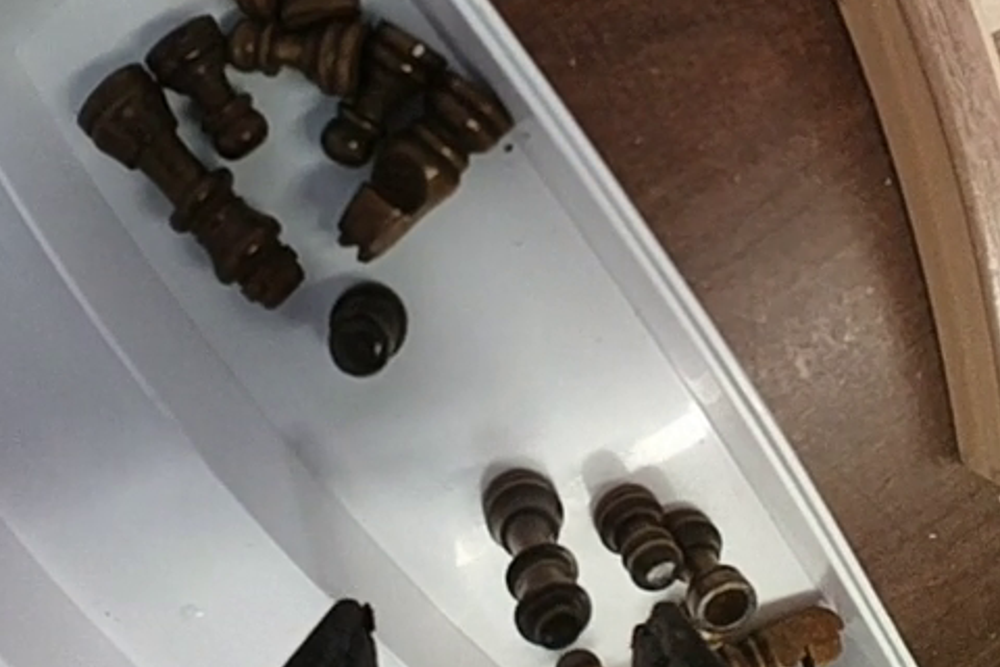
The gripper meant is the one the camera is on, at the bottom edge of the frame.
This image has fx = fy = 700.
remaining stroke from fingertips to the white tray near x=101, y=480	4 cm
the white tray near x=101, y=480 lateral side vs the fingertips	left
